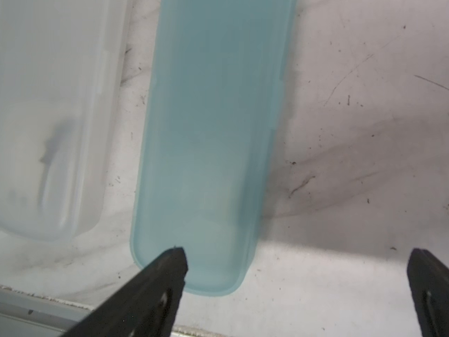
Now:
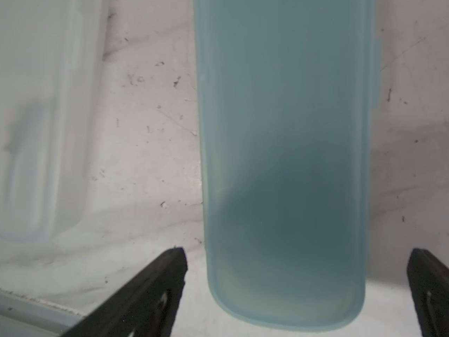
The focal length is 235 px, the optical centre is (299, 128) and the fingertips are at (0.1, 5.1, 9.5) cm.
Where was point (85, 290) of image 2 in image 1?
[100, 286]
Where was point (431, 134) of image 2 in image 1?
[384, 129]
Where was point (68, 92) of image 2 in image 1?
[92, 112]
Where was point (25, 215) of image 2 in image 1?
[54, 218]
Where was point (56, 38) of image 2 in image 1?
[83, 70]
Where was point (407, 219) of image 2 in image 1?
[372, 201]
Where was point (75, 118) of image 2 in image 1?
[97, 134]
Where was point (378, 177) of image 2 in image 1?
[345, 167]
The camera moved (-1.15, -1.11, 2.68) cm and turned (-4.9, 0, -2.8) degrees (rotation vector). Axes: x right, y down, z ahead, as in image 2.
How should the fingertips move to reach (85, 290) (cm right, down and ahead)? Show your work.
Same point in image 1: (100, 286)
Lens distortion: small
With the camera's turn undone = (100, 286) rotated by (4.9, 0, 2.8) degrees = (103, 249)
Parallax in y = 249 - 290 = -41 px
Pixels from centre = 249 - 128 = 121 px
Depth = (focal length × move down - pixels from centre × move ahead) / parallax = (235 × (-1.11) - 121 × 2.68) / (-41) = (-260.85 - 324.28) / (-41) = -585.13 / (-41) = 14.3 cm
Right of the camera ≈ -13.0 cm
Down from the camera ≈ 9.2 cm
From the fingertips = (right, down, depth) - fingertips = (-13.0, 9.2, 14.3) - (0.1, 5.1, 9.5) = (-13.1, 4.1, 4.8) cm
Between the fingers? no
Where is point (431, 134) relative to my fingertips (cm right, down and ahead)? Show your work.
Same point in image 1: (384, 129)
Lens distortion: small
With the camera's turn undone = (384, 129) rotated by (4.9, 0, 2.8) degrees = (385, 113)
Parallax in x = 385 - 431 = -46 px
Pixels from centre = 385 - 299 = 86 px
Depth = (focal length × move right - pixels from centre × move ahead) / parallax = (235 × (-1.15) - 86 × 2.68) / (-46) = (-270.25 - 230.48) / (-46) = -500.73 / (-46) = 10.9 cm
Right of the camera = (x - centre x) × depth / focal length = (431 - 299) × 10.9 / 235 = 6.1 cm
Down from the camera = (y - centre y) × depth / focal length = (134 - 128) × 10.9 / 235 = 0.3 cm
From the fingertips = (right, down, depth) - fingertips = (6.1, 0.3, 10.9) - (0.1, 5.1, 9.5) = (6.0, -4.8, 1.4) cm
Between the fingers? no
